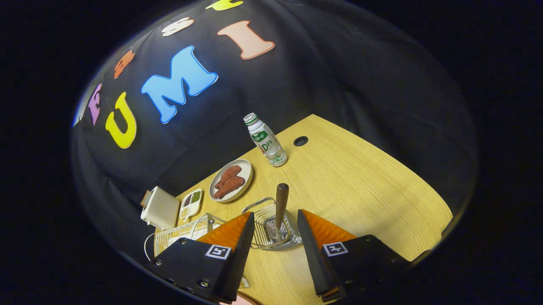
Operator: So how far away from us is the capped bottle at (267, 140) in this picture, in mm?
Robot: around 371 mm
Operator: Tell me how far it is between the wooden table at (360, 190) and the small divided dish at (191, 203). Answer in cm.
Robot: around 62.4 cm
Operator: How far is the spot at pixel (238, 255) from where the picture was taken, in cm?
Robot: around 7.1 cm
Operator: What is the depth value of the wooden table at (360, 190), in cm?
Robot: around 24.5 cm
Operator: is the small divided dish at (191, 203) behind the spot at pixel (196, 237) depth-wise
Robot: yep
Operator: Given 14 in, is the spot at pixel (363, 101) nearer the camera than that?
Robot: nope
